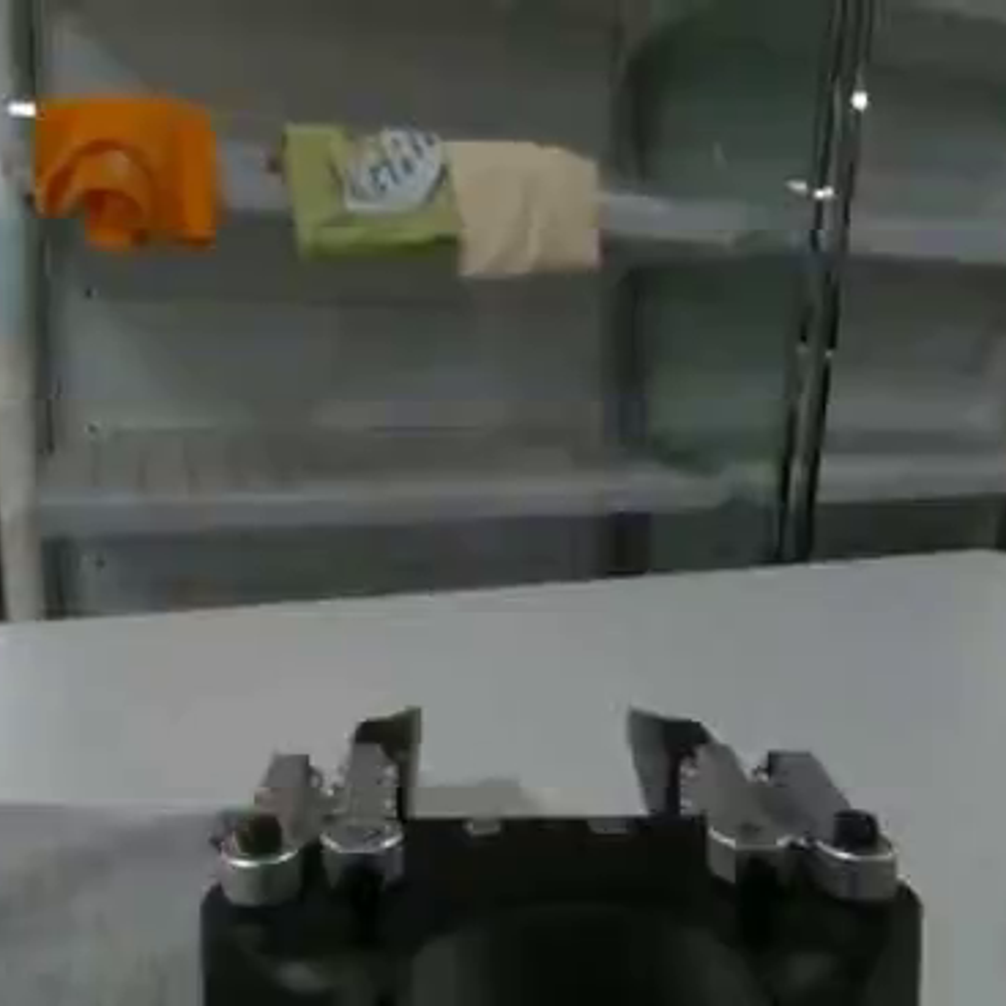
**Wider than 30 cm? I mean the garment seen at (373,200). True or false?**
False.

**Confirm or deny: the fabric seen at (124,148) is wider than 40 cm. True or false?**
False.

